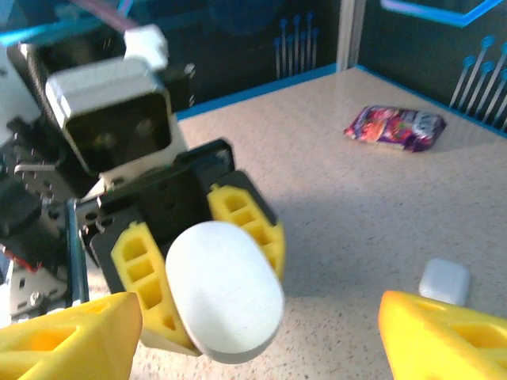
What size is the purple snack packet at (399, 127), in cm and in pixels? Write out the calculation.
Real size ≈ 14.4 cm
Endpoints: (355, 118), (438, 136)
Size in the image = sqrt((438 - 355)^2 + (136 - 118)^2) = 85 px
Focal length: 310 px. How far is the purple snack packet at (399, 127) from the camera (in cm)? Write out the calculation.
Distance = focal length * real size / size in the image = 310 * 14.4 / 85 = 52.5 cm
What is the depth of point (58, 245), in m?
0.42
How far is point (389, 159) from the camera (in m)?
0.52
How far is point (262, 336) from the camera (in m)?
0.11
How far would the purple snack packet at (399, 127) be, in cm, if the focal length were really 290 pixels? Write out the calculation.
Distance = focal length * real size / size in the image = 290 * 14.4 / 85 = 49.1 cm
